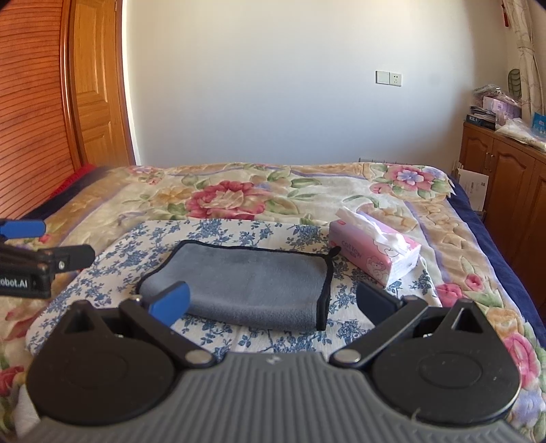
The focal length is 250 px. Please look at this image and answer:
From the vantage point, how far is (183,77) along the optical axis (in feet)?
5.041

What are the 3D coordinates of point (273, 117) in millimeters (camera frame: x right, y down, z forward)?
(-6, -709, 1596)

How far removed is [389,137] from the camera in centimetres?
150.2

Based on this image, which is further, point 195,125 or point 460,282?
point 195,125

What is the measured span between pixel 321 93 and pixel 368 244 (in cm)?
138.1

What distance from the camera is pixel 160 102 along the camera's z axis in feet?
5.419

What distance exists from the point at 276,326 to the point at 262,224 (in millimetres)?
297

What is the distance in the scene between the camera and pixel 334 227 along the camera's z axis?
0.466 m

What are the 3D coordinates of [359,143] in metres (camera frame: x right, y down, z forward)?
(0.564, -0.535, 1.567)

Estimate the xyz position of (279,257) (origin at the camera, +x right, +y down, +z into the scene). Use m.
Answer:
(0.010, 0.063, 0.458)

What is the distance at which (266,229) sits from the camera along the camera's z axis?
1.842 ft

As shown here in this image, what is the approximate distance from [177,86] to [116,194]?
1.205 m

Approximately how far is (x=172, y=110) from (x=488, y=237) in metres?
2.020

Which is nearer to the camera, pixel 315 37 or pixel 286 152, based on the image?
pixel 315 37

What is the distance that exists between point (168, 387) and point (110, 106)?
2110 mm

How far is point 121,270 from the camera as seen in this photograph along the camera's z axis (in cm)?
44.0

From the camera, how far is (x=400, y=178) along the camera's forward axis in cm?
82.6

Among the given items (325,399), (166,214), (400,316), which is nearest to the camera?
(325,399)

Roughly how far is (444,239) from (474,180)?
1.048 meters

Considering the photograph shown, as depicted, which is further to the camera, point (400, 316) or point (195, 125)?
point (195, 125)

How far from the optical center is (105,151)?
1523 mm

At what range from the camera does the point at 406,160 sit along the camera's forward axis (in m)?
1.549

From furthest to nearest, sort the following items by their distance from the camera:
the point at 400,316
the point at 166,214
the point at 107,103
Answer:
the point at 107,103
the point at 166,214
the point at 400,316
